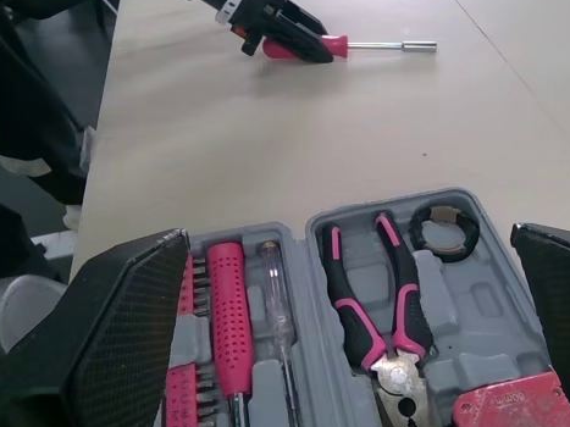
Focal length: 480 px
depth to the spot at pixel x=491, y=49 ... 452 mm
closer to camera (the spot at pixel x=512, y=426 vs the spot at pixel x=447, y=93) ... the spot at pixel x=512, y=426
farther one between the spot at pixel x=552, y=426 and the spot at pixel x=40, y=288 ... the spot at pixel x=40, y=288
greater camera distance (the spot at pixel x=344, y=282, the spot at pixel x=487, y=367) ... the spot at pixel x=344, y=282
